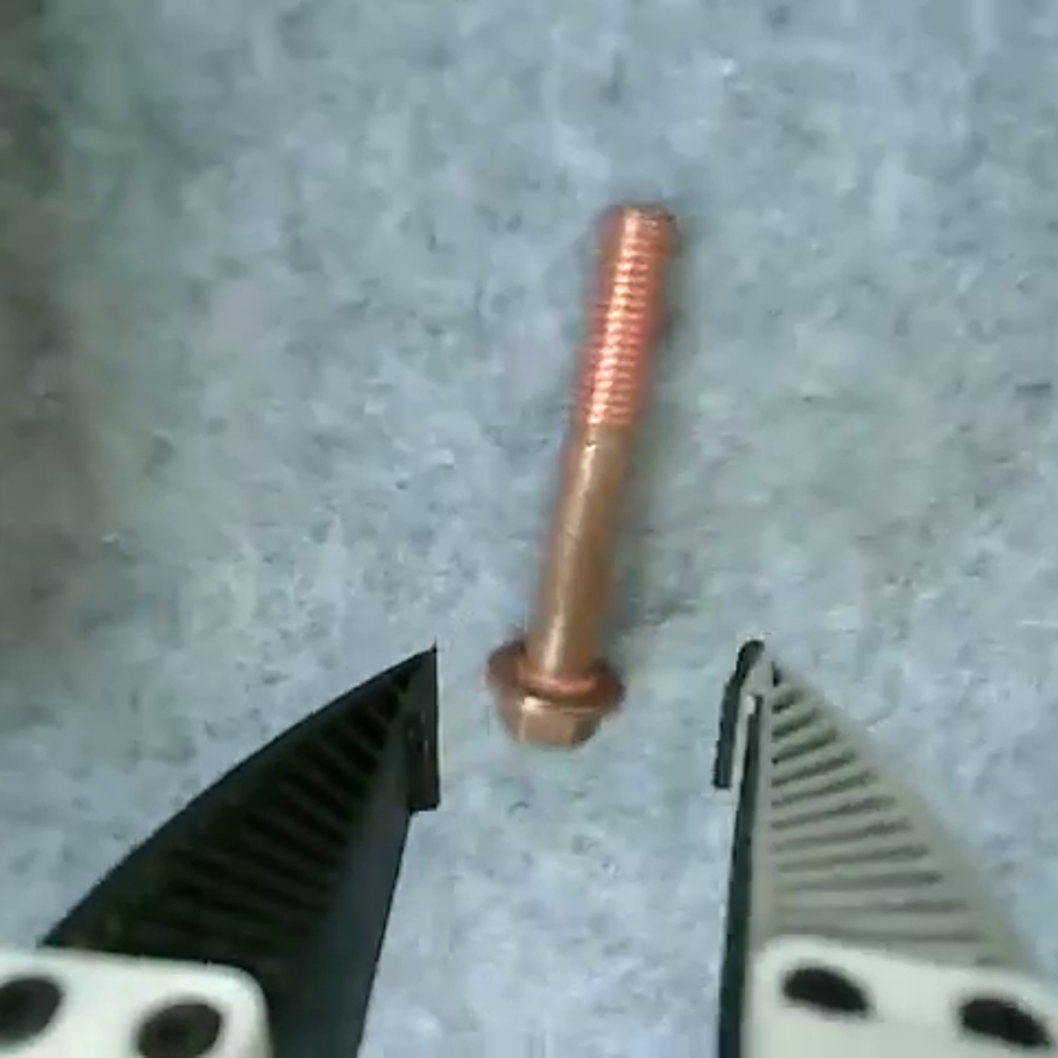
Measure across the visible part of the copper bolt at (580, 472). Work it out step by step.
Physical size ≈ 7.2 cm
Edges: (546, 743), (615, 208)
Apparent size = √((615 − 546)² + (743 − 208)²) = 539 px
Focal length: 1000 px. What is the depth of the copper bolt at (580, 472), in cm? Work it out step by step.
Distance = focal length × physical size ÷ apparent size = 1000 × 7.2 ÷ 539 = 13.4 cm
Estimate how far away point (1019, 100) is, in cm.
11.6
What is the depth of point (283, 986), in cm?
7.7
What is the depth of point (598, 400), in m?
0.124
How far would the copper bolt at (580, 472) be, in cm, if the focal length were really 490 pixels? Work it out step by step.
Distance = focal length × physical size ÷ apparent size = 490 × 7.2 ÷ 539 = 6.5 cm
